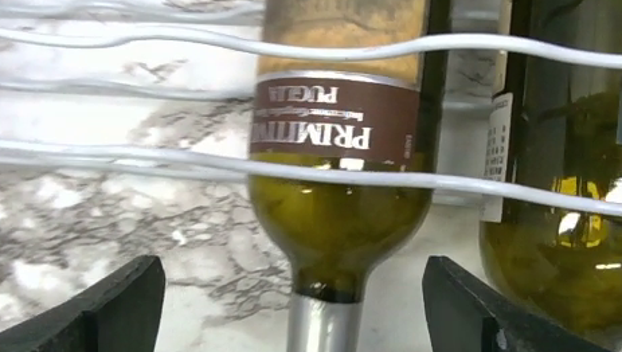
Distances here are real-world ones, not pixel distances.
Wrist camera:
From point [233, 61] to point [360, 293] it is 5.5 inches.
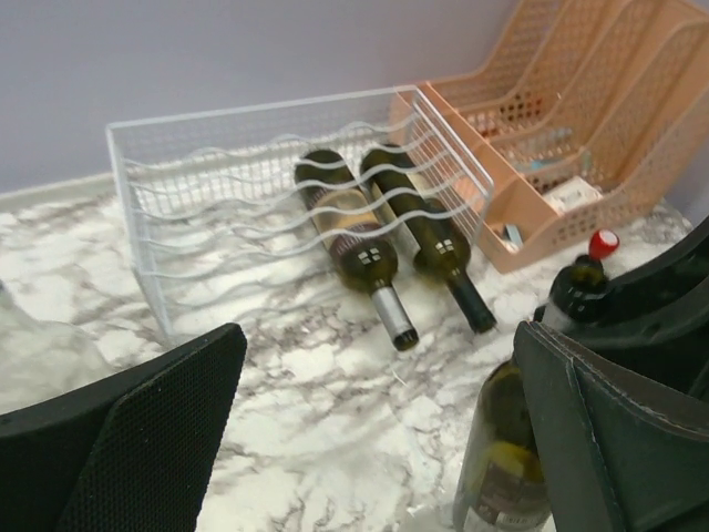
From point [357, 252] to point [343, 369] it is 5.2 inches.
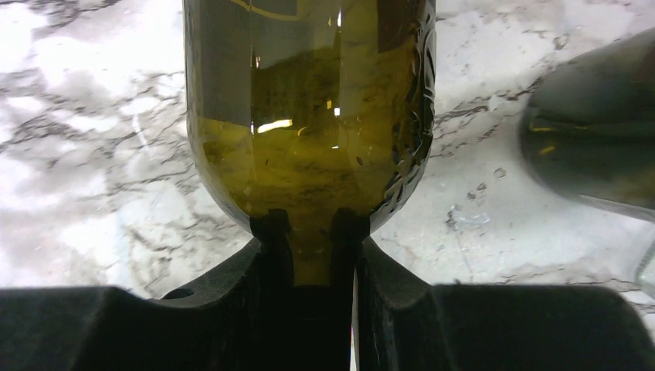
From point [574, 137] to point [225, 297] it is 5.9 inches.
